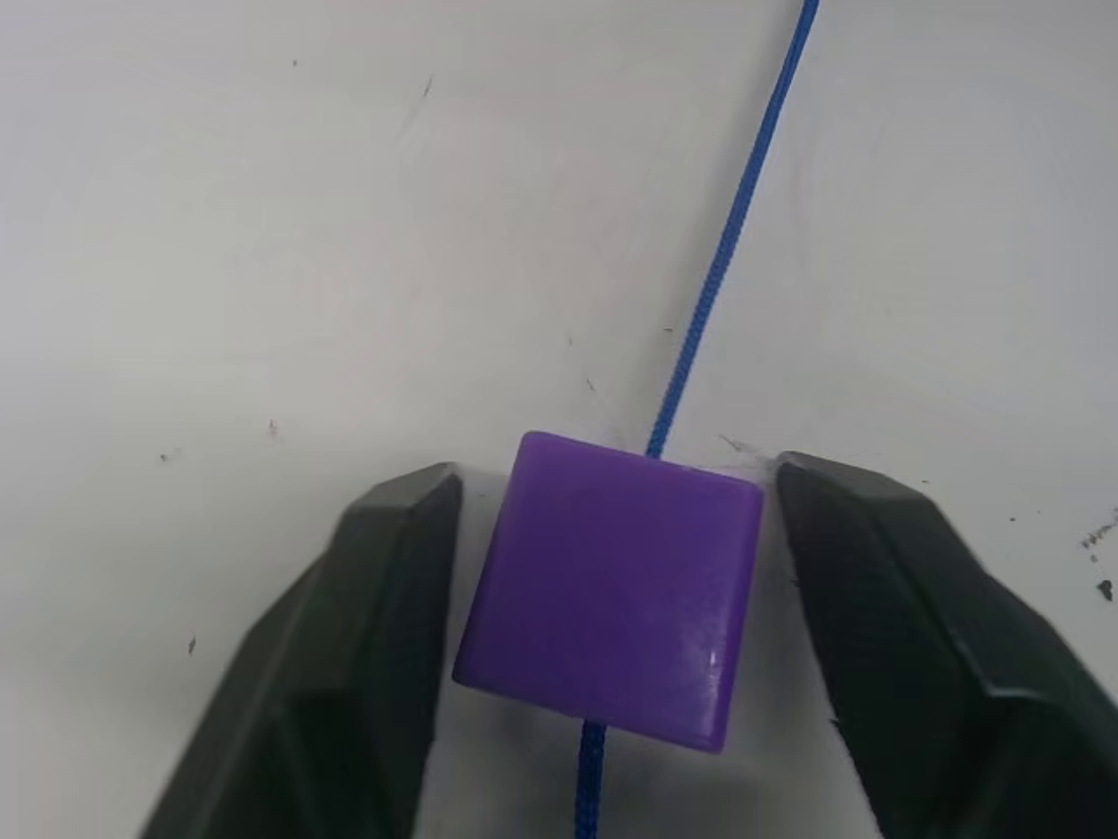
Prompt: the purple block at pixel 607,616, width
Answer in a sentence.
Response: The real-world width of the purple block at pixel 607,616 is close to 0.031 meters.

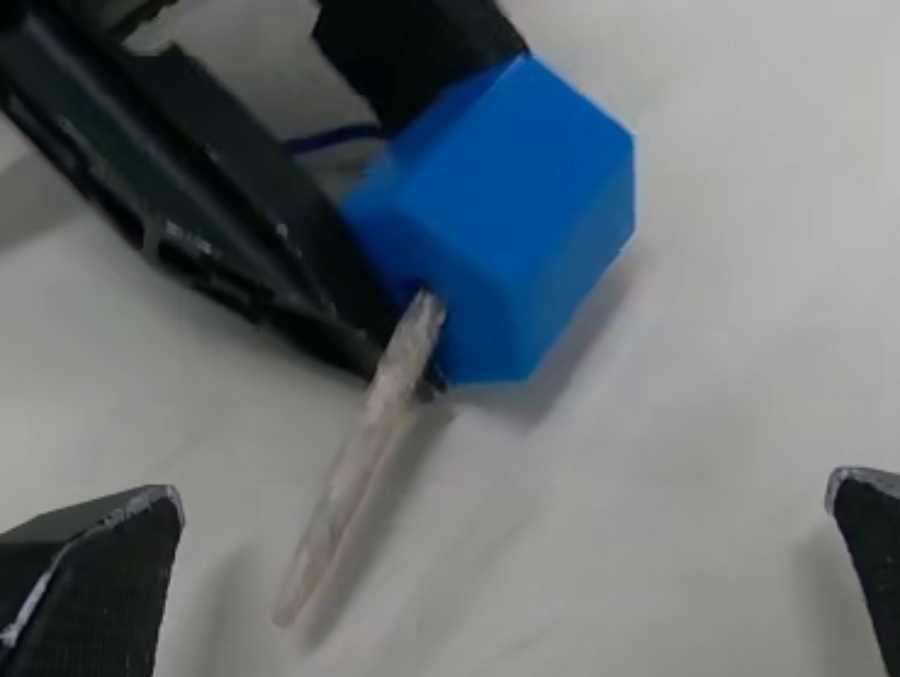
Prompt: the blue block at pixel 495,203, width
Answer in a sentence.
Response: The real-world width of the blue block at pixel 495,203 is close to 0.032 meters.

